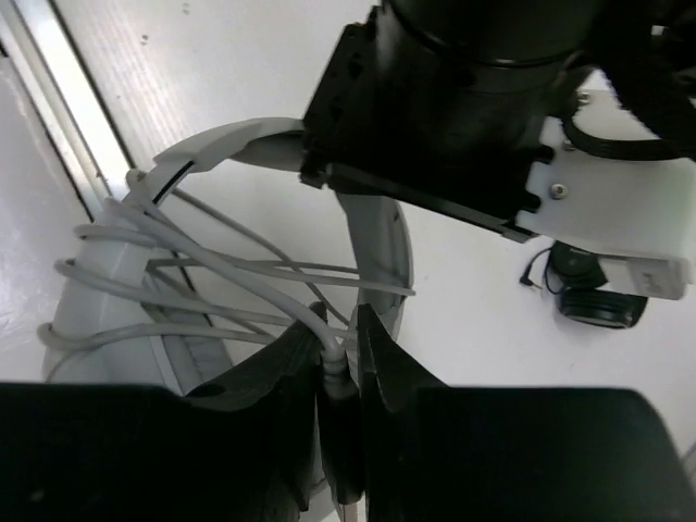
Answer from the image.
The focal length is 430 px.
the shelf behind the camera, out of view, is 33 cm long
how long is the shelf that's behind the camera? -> 33 cm
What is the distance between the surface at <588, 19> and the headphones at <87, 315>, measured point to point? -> 16.4 cm.
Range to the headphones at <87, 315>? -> 14.2 cm.
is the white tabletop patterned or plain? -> mostly plain, with a few small marks
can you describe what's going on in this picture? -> a black gripper is holding a light grey cable over a rounded grey container, with loops of the cable hanging over the rim. part of a black and white robot arm is at the upper right, and a small pair of black headphones lies on the white surface nearby.
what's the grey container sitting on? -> a white surface
